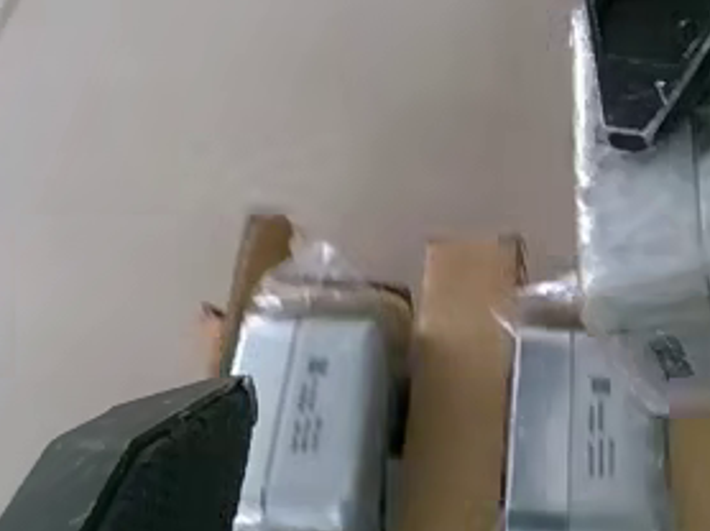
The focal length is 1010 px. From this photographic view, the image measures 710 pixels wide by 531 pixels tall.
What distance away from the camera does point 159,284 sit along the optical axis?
9.22 inches

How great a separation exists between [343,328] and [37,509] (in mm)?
98

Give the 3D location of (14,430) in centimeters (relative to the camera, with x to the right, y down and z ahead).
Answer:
(-6.9, 3.4, 21.4)

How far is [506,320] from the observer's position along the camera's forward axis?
173 millimetres

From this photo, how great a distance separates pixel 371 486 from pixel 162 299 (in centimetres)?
9.3

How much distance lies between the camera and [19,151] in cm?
26.5

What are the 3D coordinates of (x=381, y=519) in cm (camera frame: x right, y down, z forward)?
(0.4, 4.0, 15.6)

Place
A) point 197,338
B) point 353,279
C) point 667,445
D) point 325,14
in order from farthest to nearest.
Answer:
point 325,14 > point 197,338 > point 353,279 > point 667,445

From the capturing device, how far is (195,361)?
0.22 metres

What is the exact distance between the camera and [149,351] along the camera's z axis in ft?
0.73

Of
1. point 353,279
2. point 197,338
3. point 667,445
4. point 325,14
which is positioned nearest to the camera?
point 667,445

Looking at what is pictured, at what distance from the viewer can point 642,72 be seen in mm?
100

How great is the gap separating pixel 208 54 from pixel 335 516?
164mm

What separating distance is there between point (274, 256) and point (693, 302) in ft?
0.34

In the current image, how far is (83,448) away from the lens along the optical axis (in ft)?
0.26

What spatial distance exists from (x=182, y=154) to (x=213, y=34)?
44 mm

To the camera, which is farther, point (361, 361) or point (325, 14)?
point (325, 14)

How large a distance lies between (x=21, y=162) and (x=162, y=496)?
0.657 ft

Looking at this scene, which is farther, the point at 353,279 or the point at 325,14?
the point at 325,14

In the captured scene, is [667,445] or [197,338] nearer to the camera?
[667,445]

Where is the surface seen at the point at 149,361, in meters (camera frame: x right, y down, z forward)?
(-0.043, 0.021, 0.222)

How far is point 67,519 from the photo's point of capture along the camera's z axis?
0.230ft

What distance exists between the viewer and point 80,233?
0.806 feet
